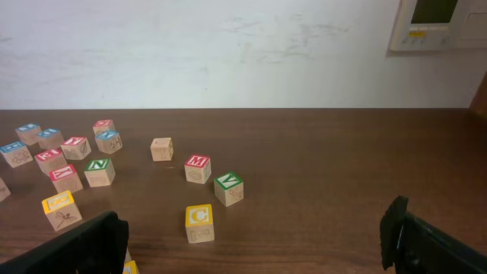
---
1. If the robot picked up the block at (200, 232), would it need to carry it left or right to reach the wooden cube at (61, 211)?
Left
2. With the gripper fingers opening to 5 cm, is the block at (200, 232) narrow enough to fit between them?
Yes
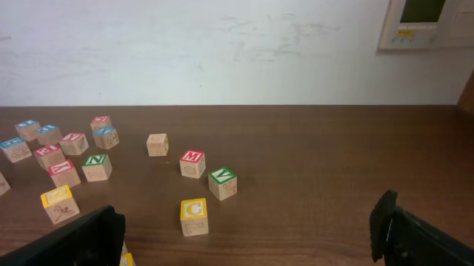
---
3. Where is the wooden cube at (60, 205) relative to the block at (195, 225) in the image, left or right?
Left
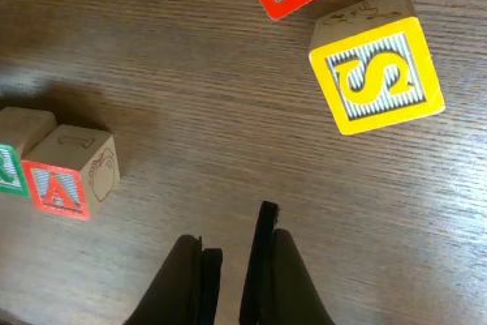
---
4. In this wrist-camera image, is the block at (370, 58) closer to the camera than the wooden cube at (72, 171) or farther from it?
Closer
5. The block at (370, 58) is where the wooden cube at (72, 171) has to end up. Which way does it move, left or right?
Right
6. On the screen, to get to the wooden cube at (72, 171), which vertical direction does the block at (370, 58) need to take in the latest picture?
Down
